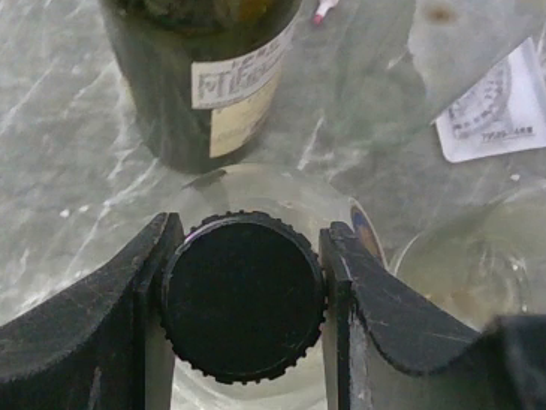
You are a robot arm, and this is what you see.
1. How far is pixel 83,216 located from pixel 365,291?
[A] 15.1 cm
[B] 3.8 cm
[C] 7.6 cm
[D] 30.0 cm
[D] 30.0 cm
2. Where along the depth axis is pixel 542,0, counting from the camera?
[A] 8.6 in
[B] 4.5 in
[A] 8.6 in
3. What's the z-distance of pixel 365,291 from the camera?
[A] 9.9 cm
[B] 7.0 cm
[A] 9.9 cm
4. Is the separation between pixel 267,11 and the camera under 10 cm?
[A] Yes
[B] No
[B] No
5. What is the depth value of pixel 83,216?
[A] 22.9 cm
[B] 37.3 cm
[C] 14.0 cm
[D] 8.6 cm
[B] 37.3 cm
